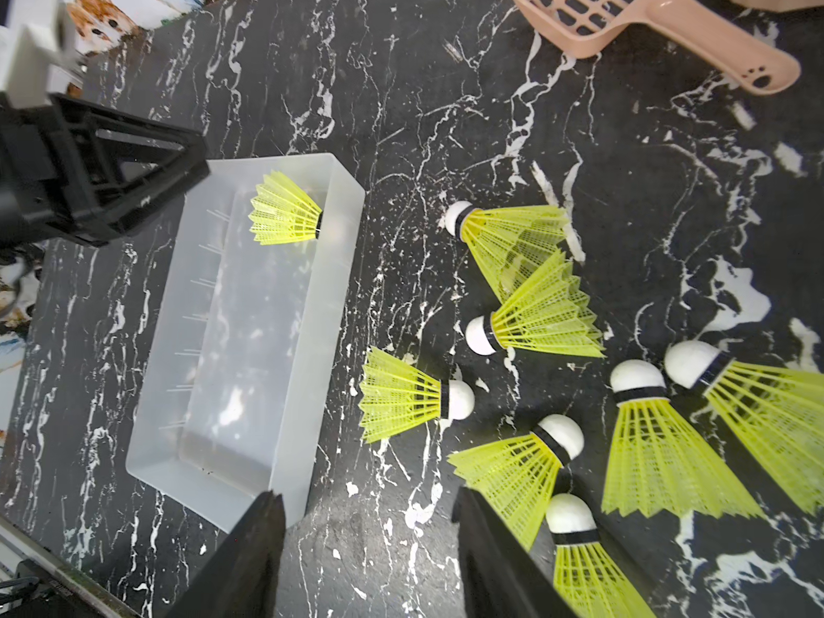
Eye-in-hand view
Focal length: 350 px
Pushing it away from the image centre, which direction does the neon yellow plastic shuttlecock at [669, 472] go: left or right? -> right
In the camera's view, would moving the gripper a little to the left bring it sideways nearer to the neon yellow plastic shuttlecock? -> no
